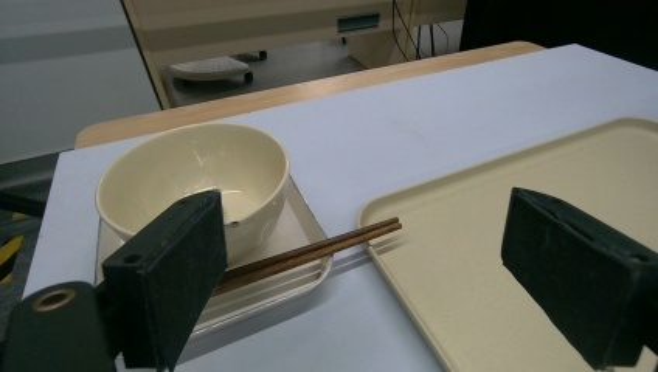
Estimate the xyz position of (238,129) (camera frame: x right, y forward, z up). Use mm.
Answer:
(-70, 263, 44)

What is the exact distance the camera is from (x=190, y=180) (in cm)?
27.3

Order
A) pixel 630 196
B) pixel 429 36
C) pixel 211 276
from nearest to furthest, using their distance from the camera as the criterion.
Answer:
pixel 211 276 < pixel 630 196 < pixel 429 36

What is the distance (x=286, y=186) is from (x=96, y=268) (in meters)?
0.14

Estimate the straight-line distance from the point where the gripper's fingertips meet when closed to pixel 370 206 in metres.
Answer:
0.16

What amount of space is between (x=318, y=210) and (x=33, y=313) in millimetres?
236

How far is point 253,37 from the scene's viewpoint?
1340mm

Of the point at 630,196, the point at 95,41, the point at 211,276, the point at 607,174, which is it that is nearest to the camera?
the point at 211,276

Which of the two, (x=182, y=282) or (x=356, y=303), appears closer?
(x=182, y=282)

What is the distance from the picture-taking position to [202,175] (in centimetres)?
27.6

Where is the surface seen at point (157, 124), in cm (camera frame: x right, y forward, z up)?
(-22.1, 43.4, 7.8)

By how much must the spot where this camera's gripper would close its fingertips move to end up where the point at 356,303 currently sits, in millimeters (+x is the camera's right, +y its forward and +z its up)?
(8, 110, -71)

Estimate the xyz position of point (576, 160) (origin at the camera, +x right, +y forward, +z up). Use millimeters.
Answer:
(250, 336, 25)

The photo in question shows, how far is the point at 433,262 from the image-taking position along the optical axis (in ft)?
0.79

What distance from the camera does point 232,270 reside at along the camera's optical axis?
214 mm

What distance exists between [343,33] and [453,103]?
1207 millimetres

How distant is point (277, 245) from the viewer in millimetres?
255

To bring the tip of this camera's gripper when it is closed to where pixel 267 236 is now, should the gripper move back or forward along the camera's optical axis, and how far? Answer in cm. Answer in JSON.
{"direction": "forward", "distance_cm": 12.0}

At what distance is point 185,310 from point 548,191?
323mm

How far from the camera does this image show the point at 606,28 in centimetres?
96.4

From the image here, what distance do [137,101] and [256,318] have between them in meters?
1.31

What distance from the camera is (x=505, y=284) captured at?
228 millimetres

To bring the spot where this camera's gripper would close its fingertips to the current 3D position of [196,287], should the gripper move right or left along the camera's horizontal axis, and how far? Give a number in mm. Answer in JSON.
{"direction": "left", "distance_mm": 42}

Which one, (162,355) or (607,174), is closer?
(162,355)

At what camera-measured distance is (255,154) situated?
26.3 centimetres

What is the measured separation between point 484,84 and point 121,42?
3.898ft

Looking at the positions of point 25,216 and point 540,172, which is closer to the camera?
point 540,172
